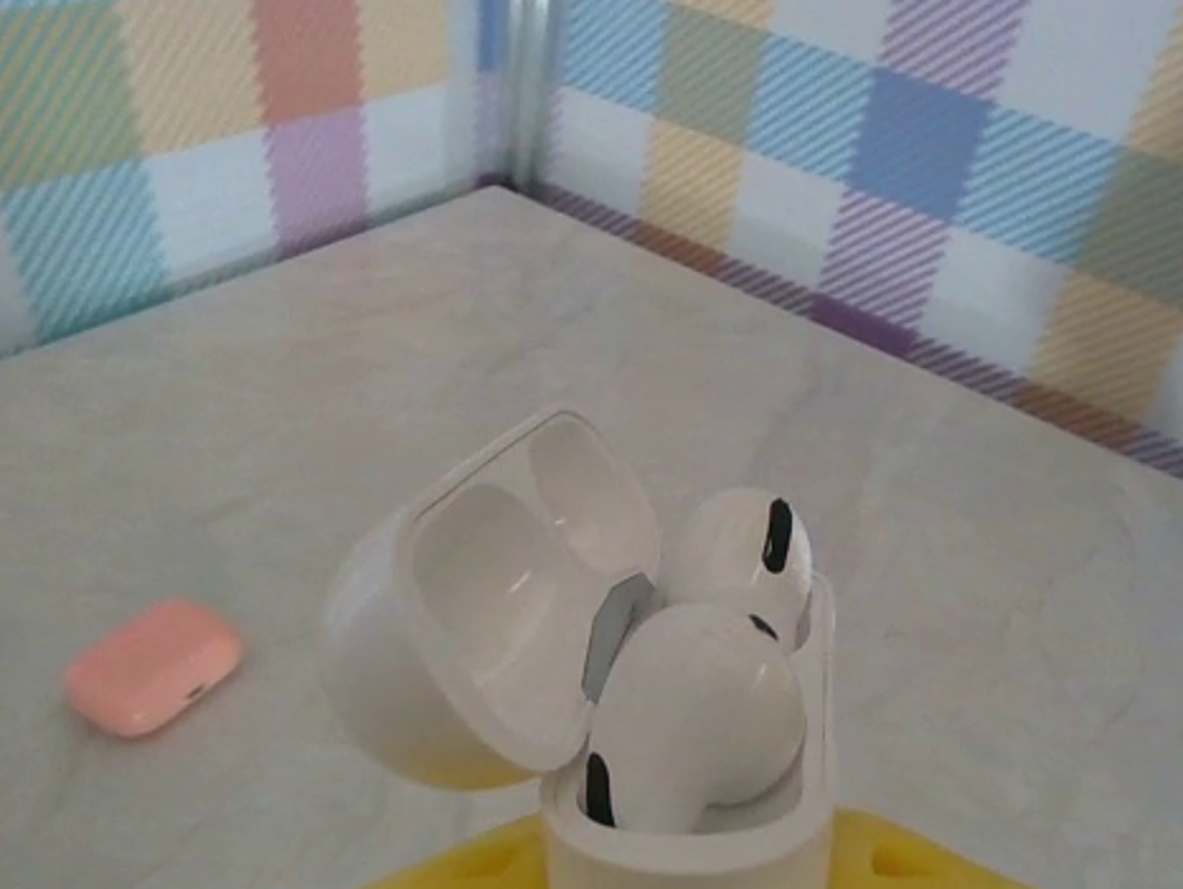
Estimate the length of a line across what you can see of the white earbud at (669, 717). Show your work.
Physical size: about 1.5 cm
Endpoints: (596, 712), (803, 727)
Size in the image = sqrt((803 - 596)^2 + (727 - 712)^2) = 208 px
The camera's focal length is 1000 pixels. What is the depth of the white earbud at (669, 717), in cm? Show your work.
Distance = focal length * physical size / size in the image = 1000 * 1.5 / 208 = 7.2 cm
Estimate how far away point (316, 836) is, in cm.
35.5
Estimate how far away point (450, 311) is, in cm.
66.0
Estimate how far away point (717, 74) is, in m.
0.77
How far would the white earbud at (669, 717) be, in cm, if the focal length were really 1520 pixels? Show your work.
Distance = focal length * physical size / size in the image = 1520 * 1.5 / 208 = 11.0 cm
